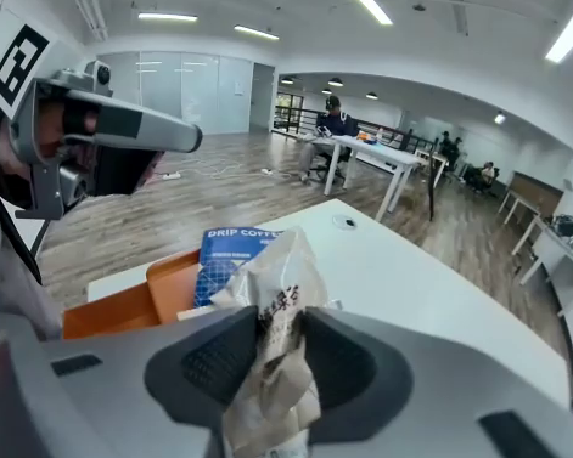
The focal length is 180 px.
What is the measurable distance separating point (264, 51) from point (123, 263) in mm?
6386

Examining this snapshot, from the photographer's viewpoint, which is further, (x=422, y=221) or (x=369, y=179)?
(x=369, y=179)

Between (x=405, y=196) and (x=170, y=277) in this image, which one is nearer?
(x=170, y=277)

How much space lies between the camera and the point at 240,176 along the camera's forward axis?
2.419 meters

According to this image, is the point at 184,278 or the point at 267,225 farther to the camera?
the point at 267,225

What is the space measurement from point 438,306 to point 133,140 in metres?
0.461

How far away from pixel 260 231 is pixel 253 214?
1.564m

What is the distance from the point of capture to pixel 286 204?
1977 mm

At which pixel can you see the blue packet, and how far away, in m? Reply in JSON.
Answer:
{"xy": [232, 253], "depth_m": 0.171}

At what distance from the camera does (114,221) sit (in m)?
1.317

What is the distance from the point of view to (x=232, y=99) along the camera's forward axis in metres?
4.493

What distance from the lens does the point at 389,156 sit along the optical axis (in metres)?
1.567

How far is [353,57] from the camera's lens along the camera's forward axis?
317.6 centimetres

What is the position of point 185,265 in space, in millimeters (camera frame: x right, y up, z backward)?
(-109, -41, -183)

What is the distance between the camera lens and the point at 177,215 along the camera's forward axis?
1541 mm

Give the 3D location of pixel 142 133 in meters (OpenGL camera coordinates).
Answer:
(-0.103, 0.068, -0.101)

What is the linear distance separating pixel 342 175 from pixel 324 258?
264.2 centimetres

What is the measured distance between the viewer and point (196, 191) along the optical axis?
1941 millimetres
